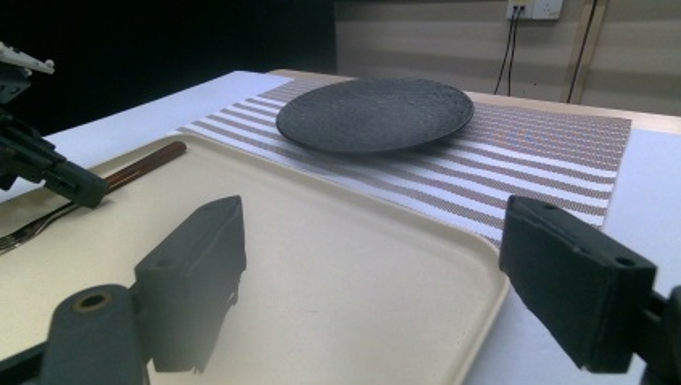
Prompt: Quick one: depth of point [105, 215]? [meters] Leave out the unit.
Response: 0.290

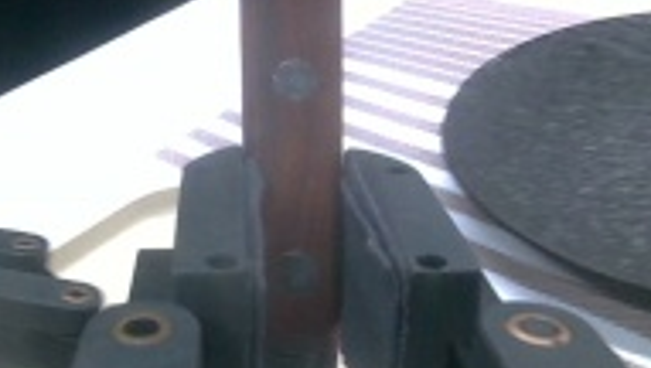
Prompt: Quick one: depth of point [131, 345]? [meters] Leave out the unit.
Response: 0.062

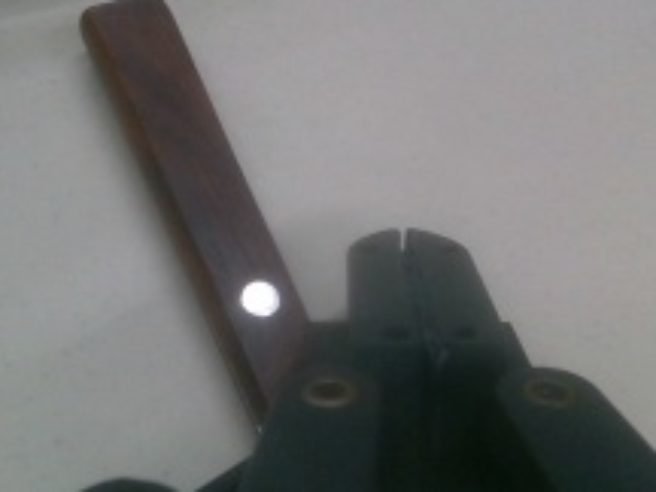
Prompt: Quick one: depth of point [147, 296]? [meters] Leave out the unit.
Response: 0.108

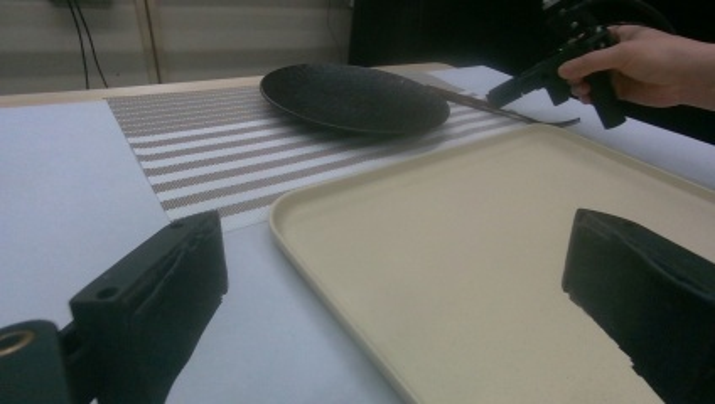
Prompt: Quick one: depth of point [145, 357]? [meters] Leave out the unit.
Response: 0.061

